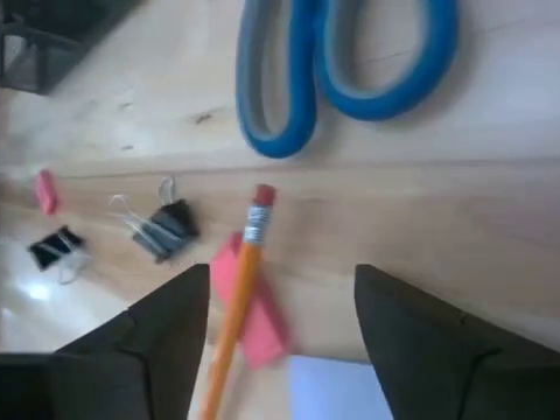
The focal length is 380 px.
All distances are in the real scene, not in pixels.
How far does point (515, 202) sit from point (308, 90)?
0.063 metres

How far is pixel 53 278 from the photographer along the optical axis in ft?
1.062

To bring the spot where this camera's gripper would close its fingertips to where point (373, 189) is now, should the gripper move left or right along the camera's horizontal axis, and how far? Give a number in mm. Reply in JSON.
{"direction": "right", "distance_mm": 26}

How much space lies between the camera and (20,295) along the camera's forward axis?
408 mm

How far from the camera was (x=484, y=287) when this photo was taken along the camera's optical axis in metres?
0.093

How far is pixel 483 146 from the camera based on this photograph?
0.094m

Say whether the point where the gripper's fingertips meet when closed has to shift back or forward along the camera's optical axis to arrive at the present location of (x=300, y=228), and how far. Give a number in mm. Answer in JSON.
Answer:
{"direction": "forward", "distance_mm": 22}

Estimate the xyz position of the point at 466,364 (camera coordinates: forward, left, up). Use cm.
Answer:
(6.3, -3.0, -2.5)

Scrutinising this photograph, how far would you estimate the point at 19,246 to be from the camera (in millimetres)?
409

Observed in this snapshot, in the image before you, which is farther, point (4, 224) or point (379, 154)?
point (4, 224)

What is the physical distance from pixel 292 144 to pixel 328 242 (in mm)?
33

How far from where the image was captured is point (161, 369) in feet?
0.211

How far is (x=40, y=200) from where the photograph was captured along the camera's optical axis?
0.328m

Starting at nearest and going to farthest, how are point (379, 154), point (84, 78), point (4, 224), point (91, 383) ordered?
point (91, 383), point (379, 154), point (84, 78), point (4, 224)

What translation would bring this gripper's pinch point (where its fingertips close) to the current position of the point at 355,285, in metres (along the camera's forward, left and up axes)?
(-0.002, -0.020, -0.002)

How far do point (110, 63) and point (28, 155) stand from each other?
216 mm

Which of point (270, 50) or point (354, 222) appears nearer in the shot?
point (354, 222)

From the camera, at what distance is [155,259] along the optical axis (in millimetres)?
186

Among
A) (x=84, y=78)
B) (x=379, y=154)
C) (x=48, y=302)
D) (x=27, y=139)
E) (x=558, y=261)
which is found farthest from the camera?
(x=27, y=139)

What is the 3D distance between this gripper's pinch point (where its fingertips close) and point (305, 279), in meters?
0.022

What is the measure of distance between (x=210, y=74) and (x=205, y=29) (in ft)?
0.072

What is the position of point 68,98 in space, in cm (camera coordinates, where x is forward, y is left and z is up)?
(30.1, 17.7, 9.3)

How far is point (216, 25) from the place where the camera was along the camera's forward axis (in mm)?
165

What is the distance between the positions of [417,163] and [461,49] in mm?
30

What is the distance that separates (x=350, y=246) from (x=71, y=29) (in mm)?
243

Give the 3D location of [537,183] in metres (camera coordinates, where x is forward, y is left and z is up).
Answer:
(0.087, -0.056, 0.006)
